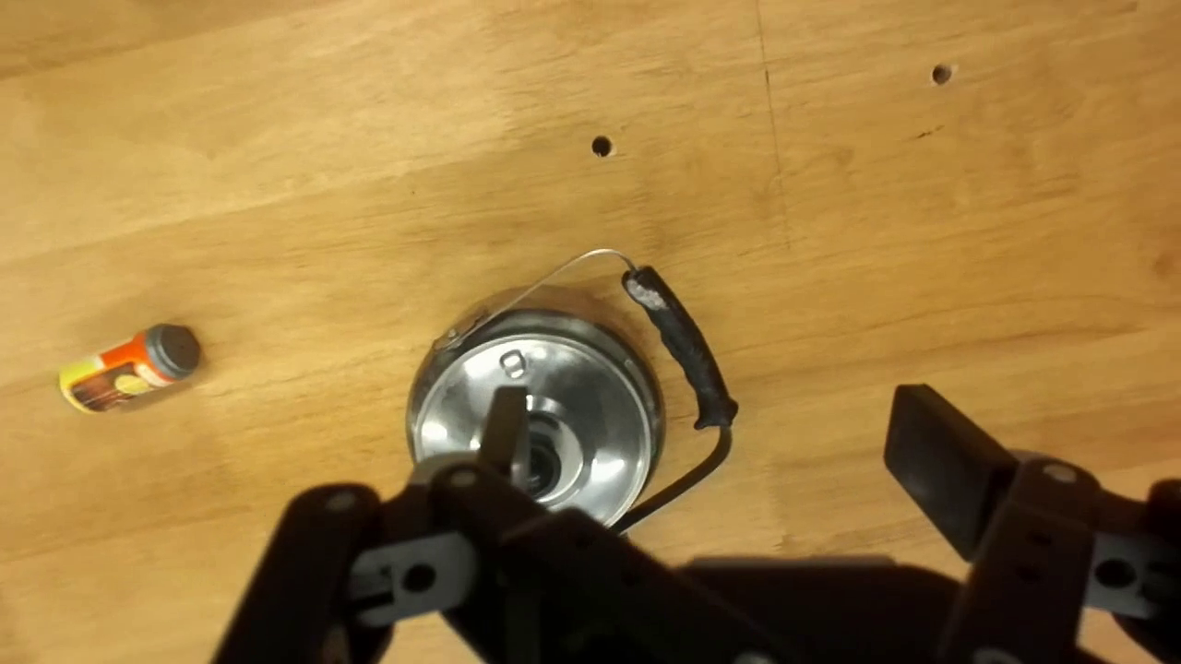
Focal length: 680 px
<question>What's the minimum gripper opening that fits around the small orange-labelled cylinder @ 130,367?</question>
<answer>25 mm</answer>
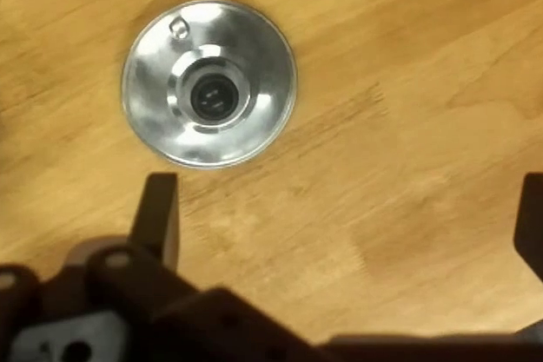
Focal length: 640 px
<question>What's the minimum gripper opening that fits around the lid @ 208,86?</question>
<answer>97 mm</answer>
